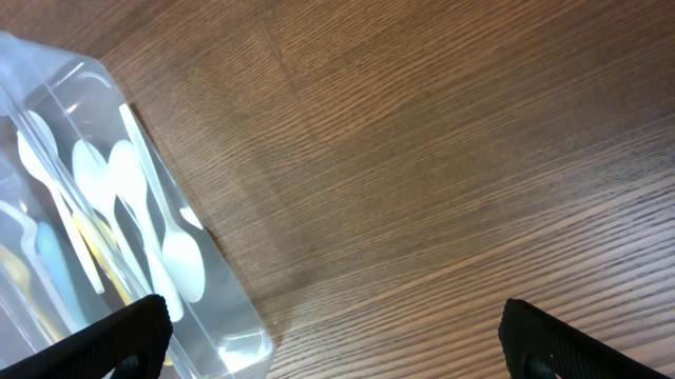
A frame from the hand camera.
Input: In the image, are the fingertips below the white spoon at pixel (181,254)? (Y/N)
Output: Y.
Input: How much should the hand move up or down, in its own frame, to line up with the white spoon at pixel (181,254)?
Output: Down 4 in.
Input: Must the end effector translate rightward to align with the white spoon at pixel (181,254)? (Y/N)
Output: N.
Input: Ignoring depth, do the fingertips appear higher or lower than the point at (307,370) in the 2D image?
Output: Higher.
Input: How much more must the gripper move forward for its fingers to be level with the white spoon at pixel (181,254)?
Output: 6 in.
